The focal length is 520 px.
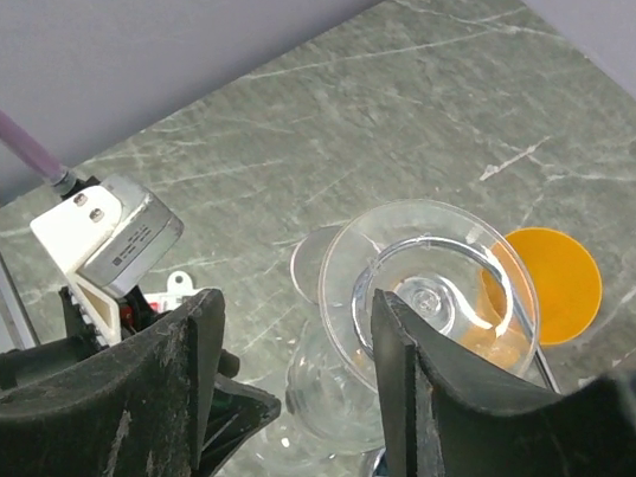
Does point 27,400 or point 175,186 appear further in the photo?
point 175,186

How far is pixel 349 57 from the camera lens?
641mm

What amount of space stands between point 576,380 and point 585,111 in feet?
1.030

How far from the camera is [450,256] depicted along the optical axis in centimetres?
16.6

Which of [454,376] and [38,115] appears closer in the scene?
[454,376]

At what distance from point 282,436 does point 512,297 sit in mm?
359

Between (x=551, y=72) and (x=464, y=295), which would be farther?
(x=551, y=72)

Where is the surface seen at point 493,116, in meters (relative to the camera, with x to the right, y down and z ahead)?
(0.205, -0.143, 0.600)

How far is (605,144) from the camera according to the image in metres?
0.581

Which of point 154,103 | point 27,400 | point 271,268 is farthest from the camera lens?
point 154,103

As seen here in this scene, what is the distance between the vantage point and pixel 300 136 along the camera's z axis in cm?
59.6

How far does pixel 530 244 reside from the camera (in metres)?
0.376

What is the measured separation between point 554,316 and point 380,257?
0.278 m

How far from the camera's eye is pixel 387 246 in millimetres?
165

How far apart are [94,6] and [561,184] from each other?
511 millimetres

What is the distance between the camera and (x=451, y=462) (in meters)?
0.061

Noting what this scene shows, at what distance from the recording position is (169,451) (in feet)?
0.307

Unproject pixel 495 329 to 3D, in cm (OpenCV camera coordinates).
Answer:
(5.5, 2.8, 16.0)

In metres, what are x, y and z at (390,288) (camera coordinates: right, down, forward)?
(0.023, 0.016, 0.161)

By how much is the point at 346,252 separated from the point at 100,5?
44.2cm

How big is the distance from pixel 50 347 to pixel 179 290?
0.284 metres

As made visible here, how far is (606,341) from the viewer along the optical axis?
0.495 metres

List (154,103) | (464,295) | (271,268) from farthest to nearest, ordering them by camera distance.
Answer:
1. (154,103)
2. (271,268)
3. (464,295)
